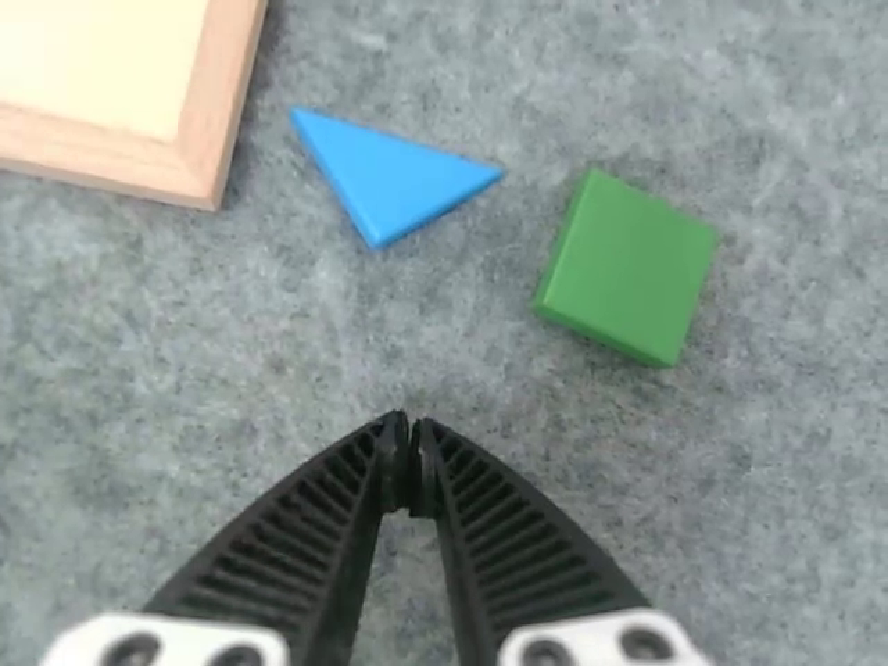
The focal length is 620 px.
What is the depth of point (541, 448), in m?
0.146
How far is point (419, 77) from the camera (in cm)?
15.0
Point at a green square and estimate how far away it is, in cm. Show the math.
Pixel: (627, 265)
Edge pixels: (600, 341), (656, 199)
Span in pixels = √((656 - 600)² + (341 - 199)²) = 153 px
Real span ≈ 3.6 cm
Depth = focal length · real span / span in pixels = 620 · 3.6 / 153 = 14.6 cm
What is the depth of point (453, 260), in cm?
14.7
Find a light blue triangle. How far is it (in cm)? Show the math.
Pixel: (391, 182)
Edge pixels: (366, 243), (398, 138)
Span in pixels = √((398 - 366)² + (243 - 138)²) = 110 px
Real span ≈ 2.5 cm
Depth = focal length · real span / span in pixels = 620 · 2.5 / 110 = 14.1 cm
